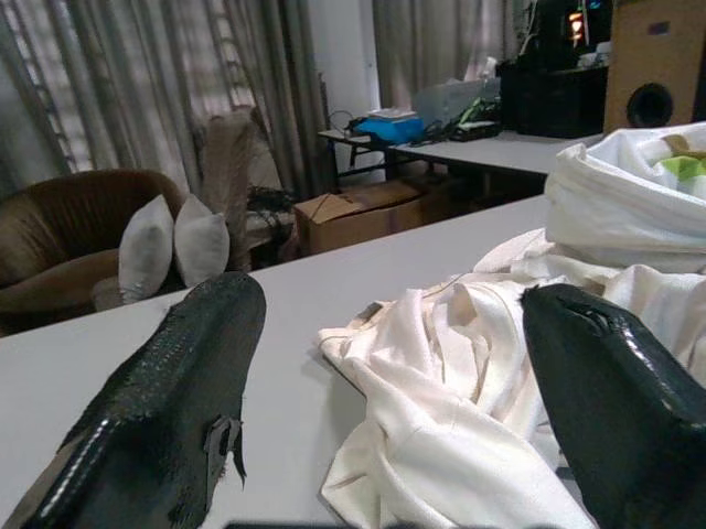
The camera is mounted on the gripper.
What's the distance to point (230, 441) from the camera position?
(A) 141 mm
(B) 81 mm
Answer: B
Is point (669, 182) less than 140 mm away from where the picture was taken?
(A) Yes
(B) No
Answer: B
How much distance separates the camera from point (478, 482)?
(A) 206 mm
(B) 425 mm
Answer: A
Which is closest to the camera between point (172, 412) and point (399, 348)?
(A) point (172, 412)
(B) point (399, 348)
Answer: A
